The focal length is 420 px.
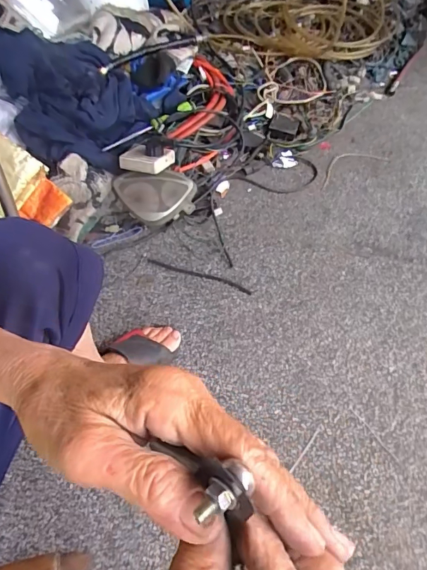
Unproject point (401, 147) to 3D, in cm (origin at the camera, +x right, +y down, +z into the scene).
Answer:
(43.2, -31.5, 97.8)

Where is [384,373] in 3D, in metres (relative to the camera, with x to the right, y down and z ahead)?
(0.290, 0.150, 0.725)

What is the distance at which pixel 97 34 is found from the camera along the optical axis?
102.2 centimetres

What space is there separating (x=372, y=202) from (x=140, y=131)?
0.527 m

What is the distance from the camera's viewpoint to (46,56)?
913mm

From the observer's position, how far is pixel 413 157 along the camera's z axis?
0.964 meters

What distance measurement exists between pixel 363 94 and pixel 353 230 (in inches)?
18.67

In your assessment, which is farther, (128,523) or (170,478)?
(128,523)

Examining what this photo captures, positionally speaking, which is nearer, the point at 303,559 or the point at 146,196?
the point at 303,559

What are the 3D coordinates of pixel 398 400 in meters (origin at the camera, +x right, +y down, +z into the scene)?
(0.302, 0.189, 0.699)

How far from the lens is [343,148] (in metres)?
0.995

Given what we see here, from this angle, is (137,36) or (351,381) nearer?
(351,381)

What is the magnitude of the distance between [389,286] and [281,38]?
804 mm

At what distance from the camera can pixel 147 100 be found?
3.103 feet

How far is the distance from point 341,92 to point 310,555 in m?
1.132

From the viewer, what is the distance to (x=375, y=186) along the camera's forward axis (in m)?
0.940

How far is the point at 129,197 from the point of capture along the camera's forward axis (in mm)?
889

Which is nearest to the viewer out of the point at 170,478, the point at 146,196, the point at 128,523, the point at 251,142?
the point at 170,478

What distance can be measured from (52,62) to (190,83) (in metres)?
0.320

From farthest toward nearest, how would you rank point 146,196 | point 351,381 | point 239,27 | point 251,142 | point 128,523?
point 239,27
point 251,142
point 146,196
point 351,381
point 128,523

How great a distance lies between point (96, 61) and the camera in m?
0.962

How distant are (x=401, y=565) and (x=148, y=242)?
0.692 meters

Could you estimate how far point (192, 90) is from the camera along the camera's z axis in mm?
1016
